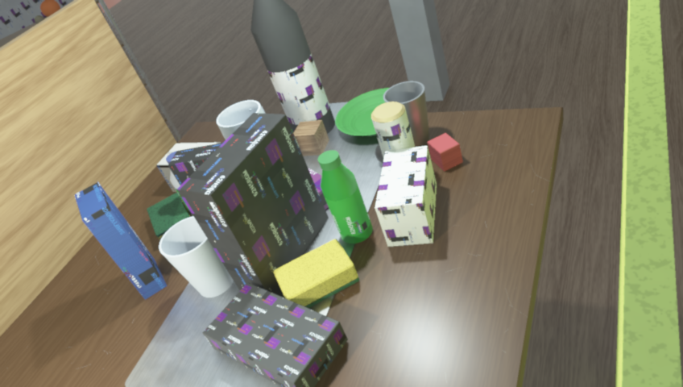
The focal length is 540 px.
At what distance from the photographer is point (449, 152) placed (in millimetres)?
873

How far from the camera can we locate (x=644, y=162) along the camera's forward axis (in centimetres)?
29.7

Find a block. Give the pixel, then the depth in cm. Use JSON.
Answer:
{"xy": [444, 151], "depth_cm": 86.8}

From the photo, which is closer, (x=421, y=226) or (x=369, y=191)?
(x=421, y=226)

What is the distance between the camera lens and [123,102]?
1.247 m

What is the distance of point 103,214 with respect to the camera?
0.770 m

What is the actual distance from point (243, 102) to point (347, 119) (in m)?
0.204

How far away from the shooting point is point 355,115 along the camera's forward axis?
42.83 inches

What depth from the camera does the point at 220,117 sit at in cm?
102.6

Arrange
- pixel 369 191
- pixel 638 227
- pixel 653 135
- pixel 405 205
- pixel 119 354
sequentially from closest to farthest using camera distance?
pixel 638 227, pixel 653 135, pixel 405 205, pixel 119 354, pixel 369 191

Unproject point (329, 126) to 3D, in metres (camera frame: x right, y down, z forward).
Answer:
(-0.025, -0.131, 1.078)

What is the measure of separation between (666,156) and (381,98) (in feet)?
2.713

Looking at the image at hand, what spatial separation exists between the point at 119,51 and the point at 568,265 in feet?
4.498

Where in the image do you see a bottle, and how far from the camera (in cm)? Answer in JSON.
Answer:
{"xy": [344, 198], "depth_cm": 76.5}

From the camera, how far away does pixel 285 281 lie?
0.750 meters

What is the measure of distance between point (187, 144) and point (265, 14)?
30.5 centimetres

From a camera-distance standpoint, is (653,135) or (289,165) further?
(289,165)

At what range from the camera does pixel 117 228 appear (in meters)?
0.790

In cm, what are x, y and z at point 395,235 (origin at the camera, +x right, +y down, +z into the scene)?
(7.7, 6.0, 77.9)

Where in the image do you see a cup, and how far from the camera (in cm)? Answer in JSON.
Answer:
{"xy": [412, 108], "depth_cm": 88.7}
